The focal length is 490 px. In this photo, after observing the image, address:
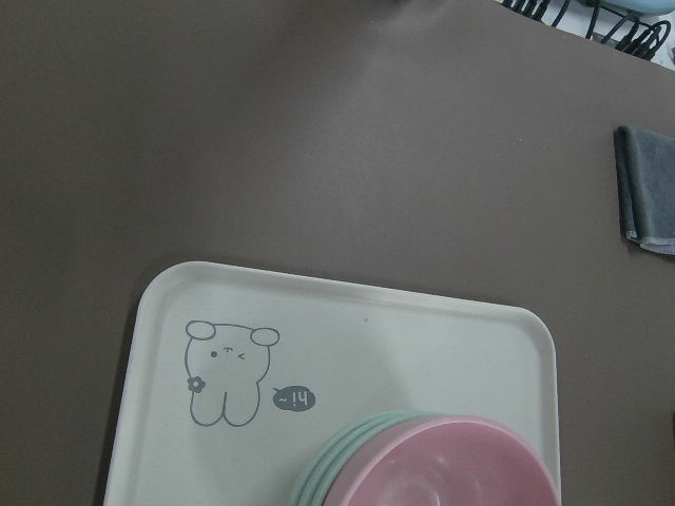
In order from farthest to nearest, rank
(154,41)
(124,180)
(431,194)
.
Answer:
(431,194) > (154,41) > (124,180)

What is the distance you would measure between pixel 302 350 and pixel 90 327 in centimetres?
13.1

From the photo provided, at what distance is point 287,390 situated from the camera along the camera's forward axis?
321mm

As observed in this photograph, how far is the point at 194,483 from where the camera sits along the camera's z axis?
29.1cm

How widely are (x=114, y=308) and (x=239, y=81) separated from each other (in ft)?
0.60

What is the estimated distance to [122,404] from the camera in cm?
28.3

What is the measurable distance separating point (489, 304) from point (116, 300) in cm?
26.7

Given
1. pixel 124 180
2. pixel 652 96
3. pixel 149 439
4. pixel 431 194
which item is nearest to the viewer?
pixel 149 439

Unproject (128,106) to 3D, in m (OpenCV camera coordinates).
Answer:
(-0.141, -0.100, 0.329)

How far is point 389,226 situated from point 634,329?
0.25 m

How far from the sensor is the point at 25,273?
0.29m

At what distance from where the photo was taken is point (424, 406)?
35.1 centimetres

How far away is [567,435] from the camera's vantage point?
1.271 ft

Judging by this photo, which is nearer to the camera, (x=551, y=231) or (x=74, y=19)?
(x=74, y=19)

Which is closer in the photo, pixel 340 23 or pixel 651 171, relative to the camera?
pixel 340 23

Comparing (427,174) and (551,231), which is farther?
(551,231)

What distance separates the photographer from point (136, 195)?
318 mm

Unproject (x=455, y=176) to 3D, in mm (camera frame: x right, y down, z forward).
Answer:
(97, -66, 406)

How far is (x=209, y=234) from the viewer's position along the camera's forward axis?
32.8cm

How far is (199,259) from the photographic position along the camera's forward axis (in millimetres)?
322

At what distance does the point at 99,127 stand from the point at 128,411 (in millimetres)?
181

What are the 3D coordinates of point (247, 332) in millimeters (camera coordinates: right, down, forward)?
(-59, 50, 321)

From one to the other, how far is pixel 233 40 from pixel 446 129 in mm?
184
